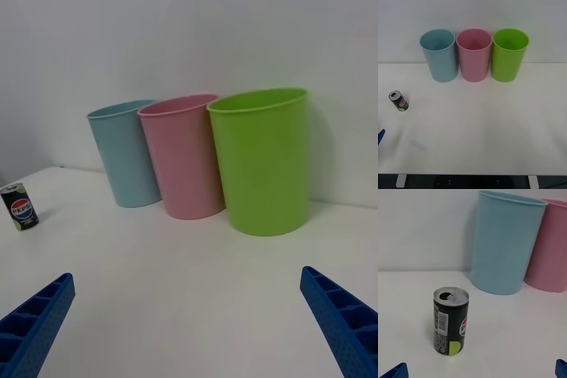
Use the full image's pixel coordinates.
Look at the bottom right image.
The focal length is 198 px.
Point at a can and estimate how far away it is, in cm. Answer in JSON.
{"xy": [451, 321], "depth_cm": 28.7}
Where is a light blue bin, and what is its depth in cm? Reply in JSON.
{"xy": [505, 243], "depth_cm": 44.3}
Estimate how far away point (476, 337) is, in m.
0.371
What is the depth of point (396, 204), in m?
0.469
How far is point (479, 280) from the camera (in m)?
0.518
